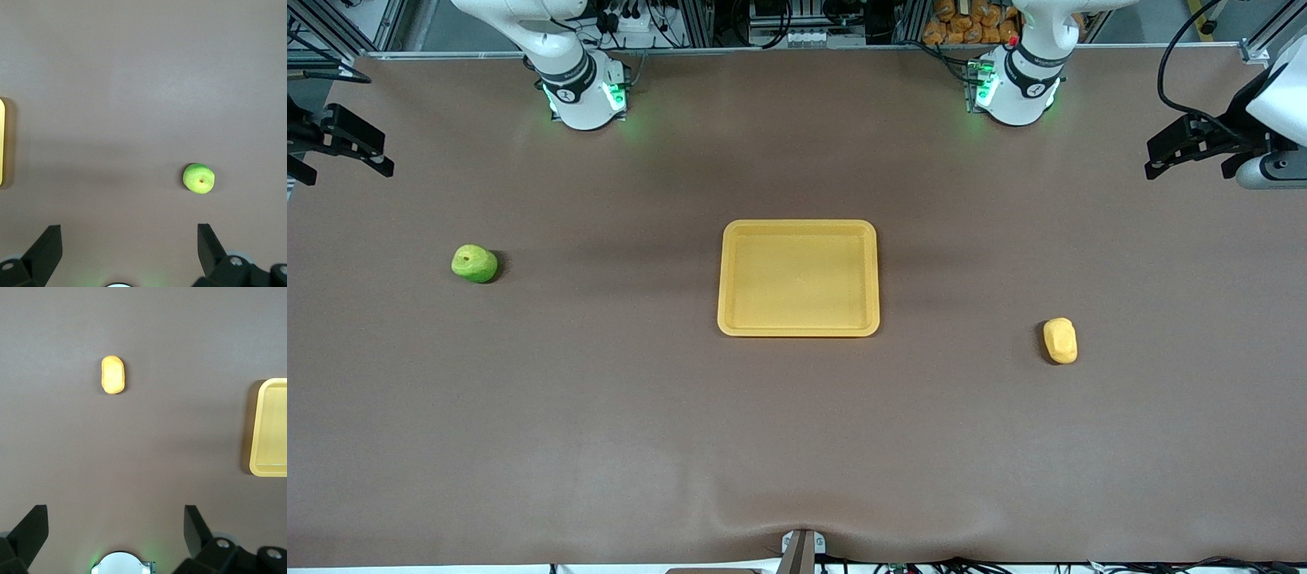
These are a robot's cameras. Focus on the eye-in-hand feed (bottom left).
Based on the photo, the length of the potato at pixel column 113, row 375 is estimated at 9.1 cm.
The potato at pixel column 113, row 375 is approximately 5.8 cm in width.
